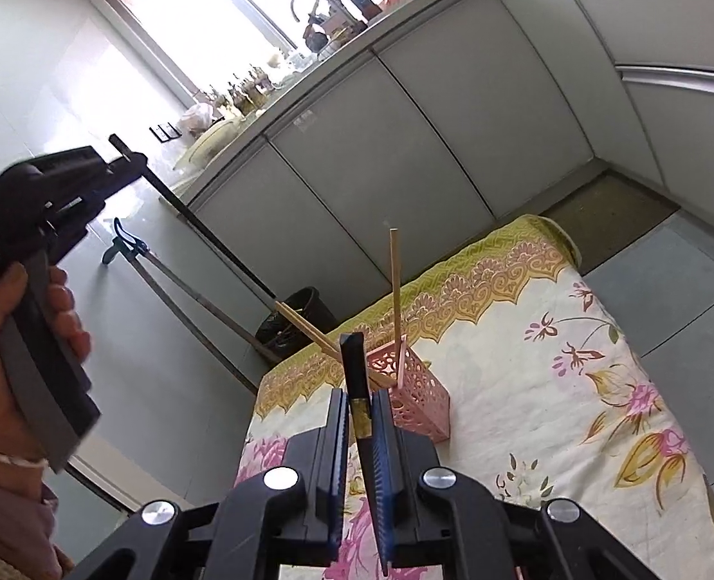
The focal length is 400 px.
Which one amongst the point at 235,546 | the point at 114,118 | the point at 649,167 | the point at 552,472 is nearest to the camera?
the point at 235,546

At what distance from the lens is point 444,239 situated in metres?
1.225

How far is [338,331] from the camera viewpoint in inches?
29.66

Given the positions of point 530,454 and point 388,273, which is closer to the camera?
point 530,454

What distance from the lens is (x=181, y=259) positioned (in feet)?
3.705

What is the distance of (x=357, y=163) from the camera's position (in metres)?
1.124

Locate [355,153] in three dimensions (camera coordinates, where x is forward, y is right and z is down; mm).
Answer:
(1110, -5, -398)

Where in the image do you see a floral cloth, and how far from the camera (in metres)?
(594,394), 0.307 metres

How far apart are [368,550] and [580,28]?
3.248 feet

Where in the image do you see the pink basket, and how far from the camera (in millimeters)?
(420, 400), 384 millimeters

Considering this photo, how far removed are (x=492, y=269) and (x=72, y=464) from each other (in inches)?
27.84

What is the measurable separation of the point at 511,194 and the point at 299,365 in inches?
32.80

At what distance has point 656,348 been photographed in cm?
58.3

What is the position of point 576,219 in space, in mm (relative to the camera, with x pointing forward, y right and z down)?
(1049, 658, -218)

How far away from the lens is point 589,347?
35.1 centimetres

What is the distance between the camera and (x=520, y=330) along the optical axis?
0.442 metres

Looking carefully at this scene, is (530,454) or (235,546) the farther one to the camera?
(530,454)

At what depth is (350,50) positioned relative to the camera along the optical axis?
953mm

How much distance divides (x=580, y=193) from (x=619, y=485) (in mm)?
1139
